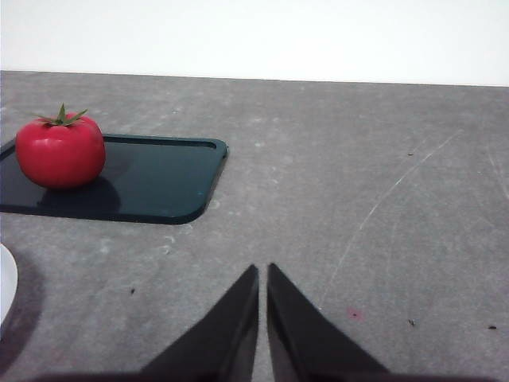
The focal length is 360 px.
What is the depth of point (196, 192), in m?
0.361
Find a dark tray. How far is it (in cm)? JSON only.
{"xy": [156, 179], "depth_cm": 38.2}
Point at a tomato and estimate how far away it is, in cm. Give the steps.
Position in the image: (60, 153)
Endpoints: (44, 117), (78, 185)
Size in the image = sqrt((78 - 44)^2 + (185 - 117)^2) = 76 px
Real size ≈ 7.2 cm
Depth = focal length * real size / size in the image = 360 * 7.2 / 76 = 34.1 cm
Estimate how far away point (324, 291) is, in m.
0.259
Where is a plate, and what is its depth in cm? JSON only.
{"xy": [8, 263], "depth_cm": 26.5}
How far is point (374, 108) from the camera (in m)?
0.558
